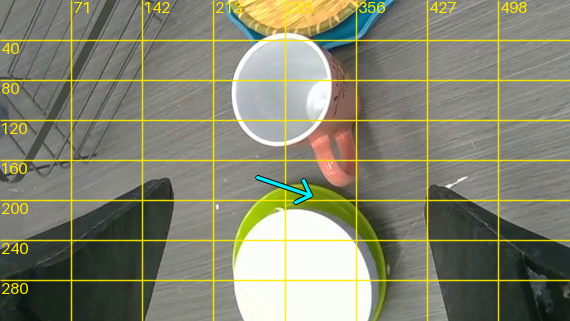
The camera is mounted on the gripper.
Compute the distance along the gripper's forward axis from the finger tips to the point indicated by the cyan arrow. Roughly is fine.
around 5in
